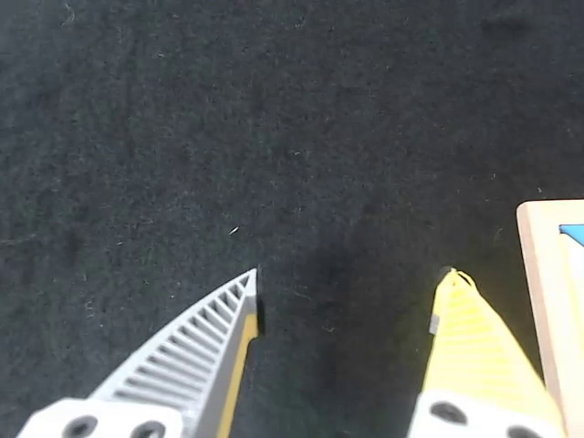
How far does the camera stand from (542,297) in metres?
0.149

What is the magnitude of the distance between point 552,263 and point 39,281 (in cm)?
20.0

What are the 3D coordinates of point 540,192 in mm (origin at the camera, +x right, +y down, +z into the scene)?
(101, -9, 164)

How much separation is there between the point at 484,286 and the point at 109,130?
170 mm

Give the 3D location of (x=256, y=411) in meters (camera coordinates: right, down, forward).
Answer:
(-0.010, 0.072, 0.153)

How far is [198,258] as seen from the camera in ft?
0.554

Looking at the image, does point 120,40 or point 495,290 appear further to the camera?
point 120,40

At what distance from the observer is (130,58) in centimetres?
19.6

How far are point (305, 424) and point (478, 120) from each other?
5.43 inches

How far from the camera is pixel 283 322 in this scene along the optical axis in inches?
6.29

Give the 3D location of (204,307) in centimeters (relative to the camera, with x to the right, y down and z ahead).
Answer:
(-2.0, 2.4, 10.8)

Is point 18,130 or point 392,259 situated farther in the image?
point 18,130

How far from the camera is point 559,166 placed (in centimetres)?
16.6

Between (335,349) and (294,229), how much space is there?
4.8cm

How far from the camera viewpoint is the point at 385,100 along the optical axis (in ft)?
0.588

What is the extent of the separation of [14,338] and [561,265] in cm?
21.3

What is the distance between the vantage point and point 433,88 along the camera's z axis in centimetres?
17.9

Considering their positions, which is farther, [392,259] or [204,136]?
[204,136]

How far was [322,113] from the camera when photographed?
180 millimetres

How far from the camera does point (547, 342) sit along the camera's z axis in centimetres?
14.7
